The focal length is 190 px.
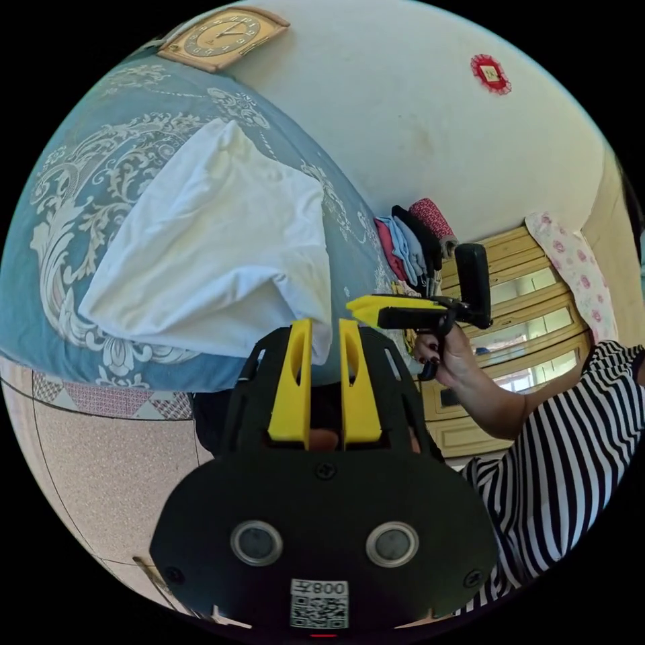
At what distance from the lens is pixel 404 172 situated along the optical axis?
2.784ft

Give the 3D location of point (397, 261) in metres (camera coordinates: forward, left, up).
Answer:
(0.986, -0.412, 0.383)

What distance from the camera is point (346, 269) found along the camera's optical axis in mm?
497

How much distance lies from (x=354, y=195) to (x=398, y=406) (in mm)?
1133

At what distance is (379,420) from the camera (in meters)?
0.066

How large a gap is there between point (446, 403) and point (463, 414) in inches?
8.18

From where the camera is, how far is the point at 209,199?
15.7 centimetres

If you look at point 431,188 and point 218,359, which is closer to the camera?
point 218,359

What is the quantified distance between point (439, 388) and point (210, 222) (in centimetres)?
195.8

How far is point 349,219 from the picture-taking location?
26.74 inches

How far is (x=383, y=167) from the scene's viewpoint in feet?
2.718

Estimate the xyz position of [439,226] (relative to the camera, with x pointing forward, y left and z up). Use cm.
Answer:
(86.2, -64.7, 57.6)

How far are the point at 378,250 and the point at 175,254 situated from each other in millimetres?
960

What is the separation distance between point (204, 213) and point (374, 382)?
220mm

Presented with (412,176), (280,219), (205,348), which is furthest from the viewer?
(412,176)

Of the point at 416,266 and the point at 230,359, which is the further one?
the point at 416,266

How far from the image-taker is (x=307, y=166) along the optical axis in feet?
1.637

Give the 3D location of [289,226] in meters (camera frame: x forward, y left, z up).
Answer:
(0.302, 0.062, 0.181)

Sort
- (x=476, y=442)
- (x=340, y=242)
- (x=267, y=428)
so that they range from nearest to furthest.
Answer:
(x=267, y=428), (x=340, y=242), (x=476, y=442)

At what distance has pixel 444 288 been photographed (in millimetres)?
1566

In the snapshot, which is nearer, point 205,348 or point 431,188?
point 205,348

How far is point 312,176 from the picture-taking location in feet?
1.677

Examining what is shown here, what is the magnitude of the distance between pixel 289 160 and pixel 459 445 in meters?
2.292
